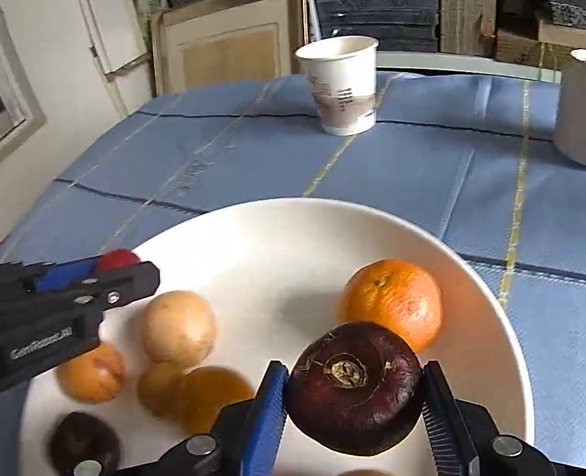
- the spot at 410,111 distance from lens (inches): 14.4
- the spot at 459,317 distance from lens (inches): 6.4
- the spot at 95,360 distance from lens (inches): 7.3
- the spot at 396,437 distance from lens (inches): 3.8
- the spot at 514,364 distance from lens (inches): 5.1
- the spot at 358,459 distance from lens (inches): 5.8
